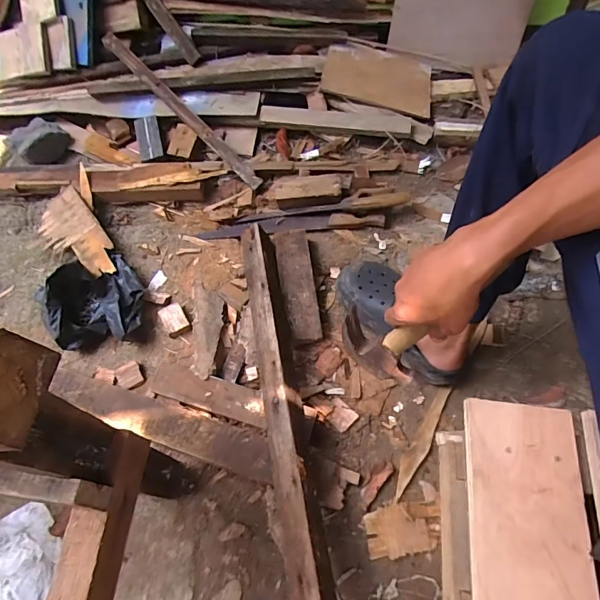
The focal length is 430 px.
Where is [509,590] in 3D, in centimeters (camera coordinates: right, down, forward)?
(19.7, 27.3, 40.4)

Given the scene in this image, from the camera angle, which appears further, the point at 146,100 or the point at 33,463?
the point at 146,100

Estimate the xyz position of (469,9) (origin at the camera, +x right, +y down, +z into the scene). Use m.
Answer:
(0.394, -0.674, 0.995)

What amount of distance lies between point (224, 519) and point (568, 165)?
0.64 metres

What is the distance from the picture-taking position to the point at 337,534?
642 mm

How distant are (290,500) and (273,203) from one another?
599 millimetres

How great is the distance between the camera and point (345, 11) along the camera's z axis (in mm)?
1022

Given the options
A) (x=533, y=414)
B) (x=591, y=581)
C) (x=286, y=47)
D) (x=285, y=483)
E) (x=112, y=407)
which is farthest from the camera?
(x=286, y=47)

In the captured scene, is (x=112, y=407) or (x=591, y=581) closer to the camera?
(x=591, y=581)

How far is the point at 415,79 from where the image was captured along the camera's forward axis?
105.1 cm

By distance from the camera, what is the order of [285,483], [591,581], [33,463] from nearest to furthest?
[33,463] → [591,581] → [285,483]

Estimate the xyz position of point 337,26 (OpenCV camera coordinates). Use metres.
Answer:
(0.090, -0.658, 1.029)

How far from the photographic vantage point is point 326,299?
83.4cm

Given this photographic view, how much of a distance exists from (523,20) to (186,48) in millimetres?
821

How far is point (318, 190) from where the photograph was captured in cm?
89.9

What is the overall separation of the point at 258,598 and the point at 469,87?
3.770ft

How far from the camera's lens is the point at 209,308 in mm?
809

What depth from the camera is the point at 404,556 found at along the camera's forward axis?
0.64 meters

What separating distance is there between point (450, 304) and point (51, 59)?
3.570 feet

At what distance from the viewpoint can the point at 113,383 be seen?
0.74 metres

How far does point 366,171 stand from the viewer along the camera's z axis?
0.94 meters

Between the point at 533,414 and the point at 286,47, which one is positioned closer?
the point at 533,414

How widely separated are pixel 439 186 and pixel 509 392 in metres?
0.46
